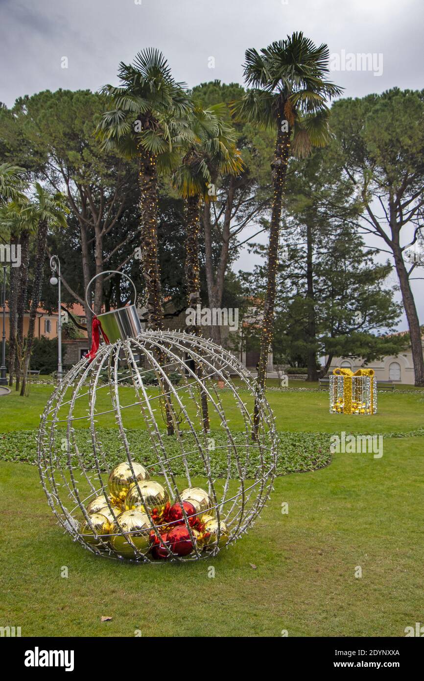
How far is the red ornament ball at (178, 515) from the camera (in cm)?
550.0
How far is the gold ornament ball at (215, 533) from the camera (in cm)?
553.1
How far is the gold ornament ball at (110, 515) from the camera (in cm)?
563.7
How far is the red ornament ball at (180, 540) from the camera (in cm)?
536.3
